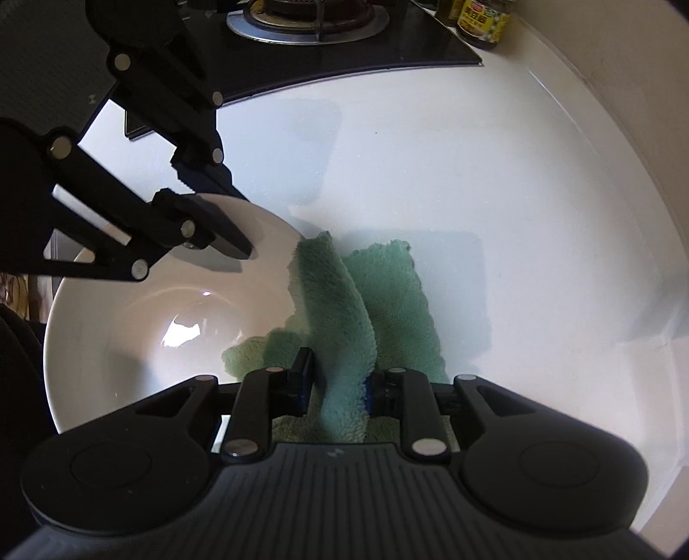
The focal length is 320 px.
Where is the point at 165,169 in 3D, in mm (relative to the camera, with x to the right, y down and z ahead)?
(-139, -88, 224)

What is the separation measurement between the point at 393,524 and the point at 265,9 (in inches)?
16.57

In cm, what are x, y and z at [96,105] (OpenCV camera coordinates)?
(-9.3, -6.6, 8.4)

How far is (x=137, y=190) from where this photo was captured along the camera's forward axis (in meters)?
0.22

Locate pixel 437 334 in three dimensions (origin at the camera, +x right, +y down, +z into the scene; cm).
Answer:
(6.6, 3.8, 20.1)

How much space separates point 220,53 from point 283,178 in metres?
0.19

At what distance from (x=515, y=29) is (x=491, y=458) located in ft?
1.55

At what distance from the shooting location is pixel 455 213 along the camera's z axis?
228 mm

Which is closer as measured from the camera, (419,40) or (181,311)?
(181,311)

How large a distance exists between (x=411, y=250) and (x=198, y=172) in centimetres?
14.5

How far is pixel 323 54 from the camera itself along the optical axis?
268mm

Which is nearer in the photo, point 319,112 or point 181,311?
point 181,311

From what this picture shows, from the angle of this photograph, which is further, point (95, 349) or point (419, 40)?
point (419, 40)

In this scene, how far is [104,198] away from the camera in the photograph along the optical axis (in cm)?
9.6

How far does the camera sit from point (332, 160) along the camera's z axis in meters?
0.23

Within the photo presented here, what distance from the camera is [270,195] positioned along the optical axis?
0.728ft

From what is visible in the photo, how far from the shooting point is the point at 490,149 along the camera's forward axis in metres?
0.25

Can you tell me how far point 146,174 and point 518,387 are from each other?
1.094 feet

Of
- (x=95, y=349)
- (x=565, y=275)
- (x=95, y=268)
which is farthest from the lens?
(x=565, y=275)

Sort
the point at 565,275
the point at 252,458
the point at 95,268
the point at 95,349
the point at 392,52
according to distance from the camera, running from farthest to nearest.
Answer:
the point at 392,52 > the point at 565,275 > the point at 95,349 > the point at 95,268 > the point at 252,458

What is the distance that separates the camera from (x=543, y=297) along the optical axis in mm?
214

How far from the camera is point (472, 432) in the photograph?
2.59 inches

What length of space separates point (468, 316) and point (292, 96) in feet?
0.77
